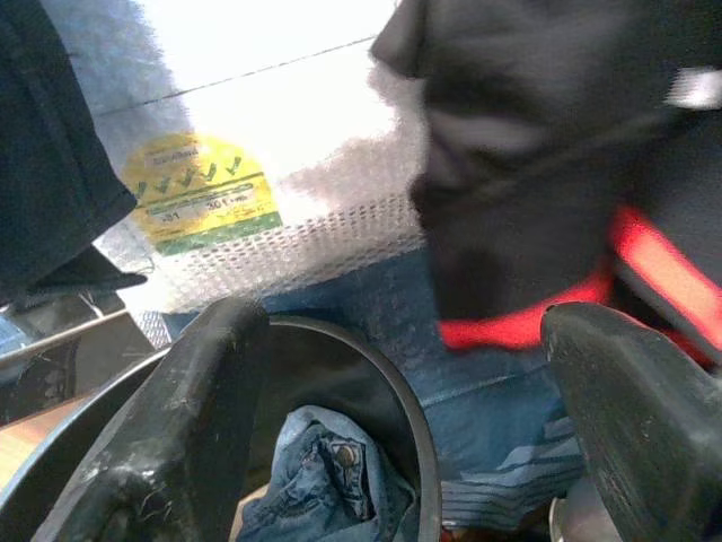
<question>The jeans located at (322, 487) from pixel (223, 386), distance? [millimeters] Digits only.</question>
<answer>364</answer>
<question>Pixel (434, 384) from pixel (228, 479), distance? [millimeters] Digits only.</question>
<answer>465</answer>
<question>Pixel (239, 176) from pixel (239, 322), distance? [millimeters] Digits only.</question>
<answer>217</answer>
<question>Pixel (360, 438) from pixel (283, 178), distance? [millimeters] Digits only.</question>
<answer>218</answer>
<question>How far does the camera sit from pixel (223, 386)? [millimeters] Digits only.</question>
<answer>70</answer>
